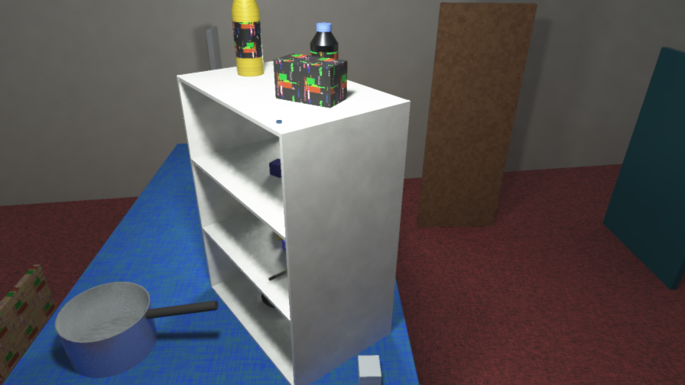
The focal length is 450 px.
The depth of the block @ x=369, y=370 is 101.4 centimetres.
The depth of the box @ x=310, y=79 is 81.6 centimetres.
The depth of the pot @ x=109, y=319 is 118.1 centimetres.
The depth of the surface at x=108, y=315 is 117.5 centimetres.
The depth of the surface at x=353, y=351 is 108.2 centimetres.
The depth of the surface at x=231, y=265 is 130.9 centimetres.
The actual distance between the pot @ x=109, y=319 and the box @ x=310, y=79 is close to 84.8 centimetres.
